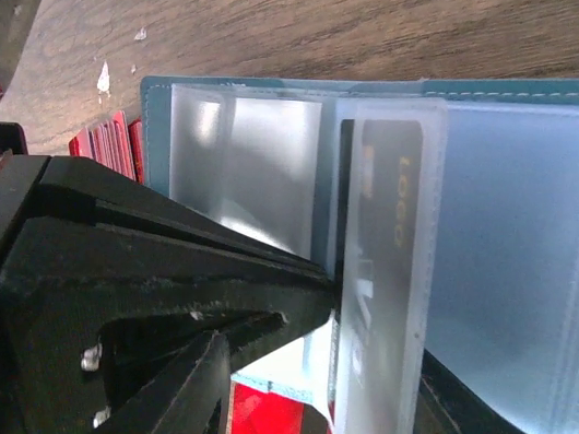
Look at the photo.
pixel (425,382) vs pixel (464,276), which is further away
pixel (464,276)
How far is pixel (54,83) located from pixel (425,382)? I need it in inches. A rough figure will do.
11
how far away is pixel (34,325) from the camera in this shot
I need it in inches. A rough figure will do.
3
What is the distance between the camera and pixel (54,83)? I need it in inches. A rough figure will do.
10
